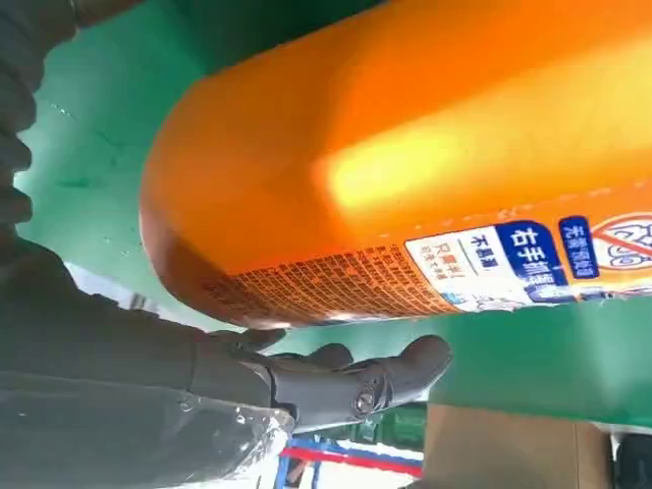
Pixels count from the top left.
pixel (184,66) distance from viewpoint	16.0 cm.
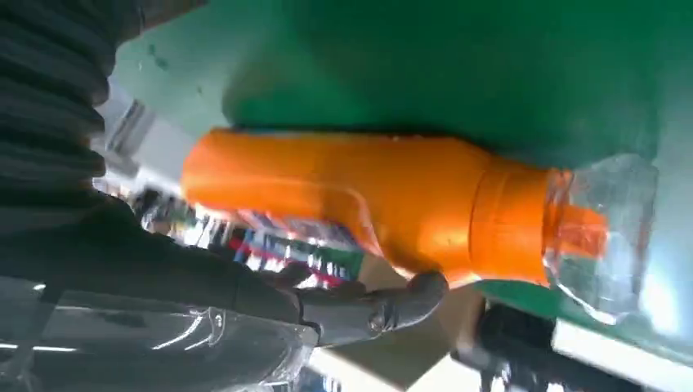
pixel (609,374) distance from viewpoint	62.6 cm.
